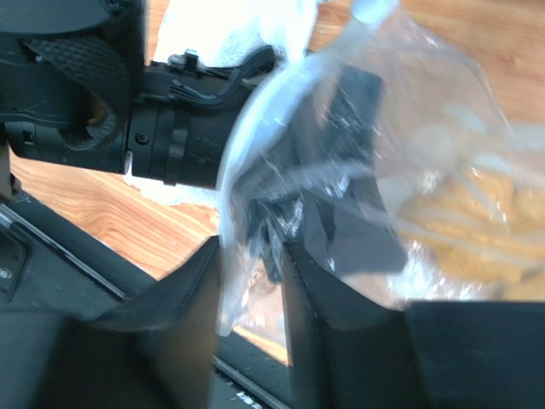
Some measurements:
### Does the point at <359, 175> appear closer to the camera than the point at <435, 283> in this picture? Write 1 for yes and 0 for no.
1

### How far off is the point at <318, 83> from whoever took this picture? Reply in plain English.
About 5.8 inches from the camera.

### Roughly how far is the point at <48, 206> from the point at <309, 179> in the actual scene? Reply in plain English.
roughly 13.9 inches

### depth of the point at <48, 206>
Reply in plain English.
The camera is 15.4 inches from the point at <48, 206>.

### From the viewpoint of this shot, is the point at <312, 76> under 12 inches away? Write 1 for yes and 0 for no.
1

### please estimate depth for the point at <309, 179>
Reply in plain English.
I'd estimate 6.1 inches.

### From the camera's point of view, is the point at <206, 181> more than 10 inches away? Write 1 for yes and 0 for no.
0

